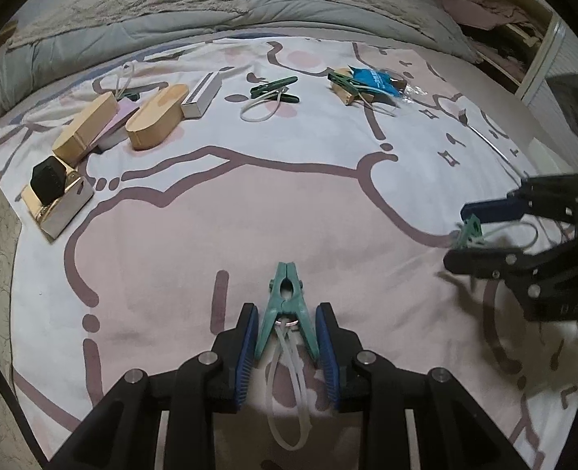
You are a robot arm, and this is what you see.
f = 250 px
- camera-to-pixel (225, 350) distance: 8 centimetres
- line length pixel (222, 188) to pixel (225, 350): 11 centimetres
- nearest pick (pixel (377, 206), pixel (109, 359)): pixel (109, 359)
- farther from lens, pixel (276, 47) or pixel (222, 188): pixel (276, 47)
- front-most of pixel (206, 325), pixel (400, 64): pixel (206, 325)
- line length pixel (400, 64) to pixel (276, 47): 28 centimetres
